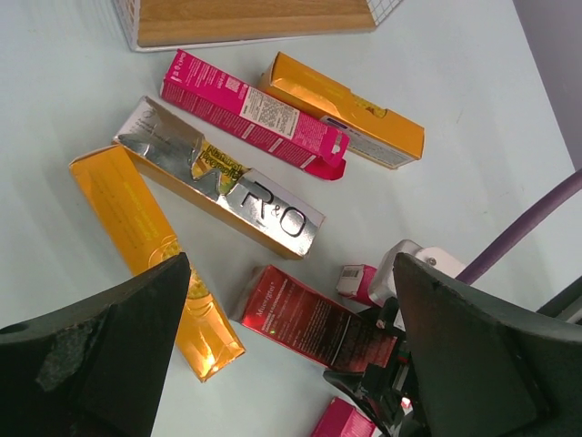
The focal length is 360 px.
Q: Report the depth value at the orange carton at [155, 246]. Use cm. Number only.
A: 26.1
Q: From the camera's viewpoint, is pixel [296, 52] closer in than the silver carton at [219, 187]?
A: No.
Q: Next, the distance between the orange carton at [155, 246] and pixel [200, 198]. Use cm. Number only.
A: 5.9
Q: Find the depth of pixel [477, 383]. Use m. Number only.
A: 0.081
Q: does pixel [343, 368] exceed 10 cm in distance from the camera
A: Yes.
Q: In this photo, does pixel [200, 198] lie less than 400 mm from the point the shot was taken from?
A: Yes.
